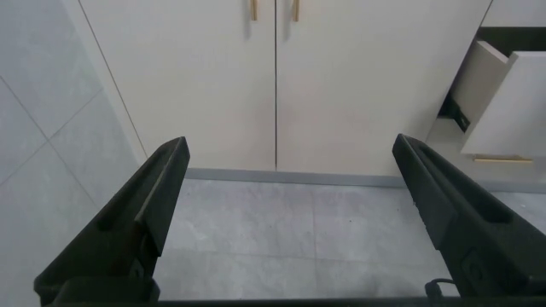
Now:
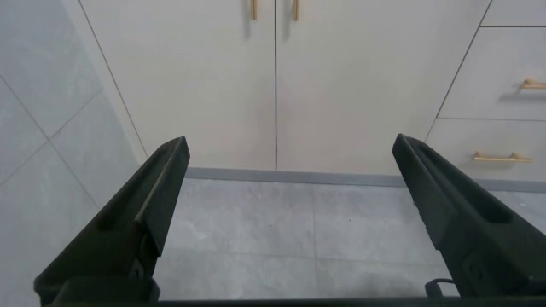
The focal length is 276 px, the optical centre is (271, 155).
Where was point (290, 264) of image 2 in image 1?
[290, 265]
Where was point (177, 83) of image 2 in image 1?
[177, 83]
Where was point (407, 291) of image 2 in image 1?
[406, 291]
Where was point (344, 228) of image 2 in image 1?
[344, 229]
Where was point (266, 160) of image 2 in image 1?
[266, 161]
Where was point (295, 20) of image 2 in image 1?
[295, 20]
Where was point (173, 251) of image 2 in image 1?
[173, 251]
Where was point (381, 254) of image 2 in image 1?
[381, 255]
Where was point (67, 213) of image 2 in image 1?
[67, 214]
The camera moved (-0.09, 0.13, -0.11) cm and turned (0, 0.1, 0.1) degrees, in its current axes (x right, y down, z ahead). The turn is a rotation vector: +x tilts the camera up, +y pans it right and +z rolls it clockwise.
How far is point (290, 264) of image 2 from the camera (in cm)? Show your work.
Match in image 1: (290, 265)
Lens distortion: small
Without the rotation = (290, 265) rotated by (0, -0.1, -0.1) degrees = (290, 265)
Shift in y = 265 - 264 = 1 px, too small to triangulate
Depth by eye ≈ 77.1 cm
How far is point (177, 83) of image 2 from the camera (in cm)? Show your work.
Match in image 1: (177, 83)
Lens distortion: small
Without the rotation = (177, 83) rotated by (0, -0.1, -0.1) degrees = (176, 83)
Shift in x = 176 - 177 = -1 px, too small to triangulate
Depth by eye ≈ 69.0 cm
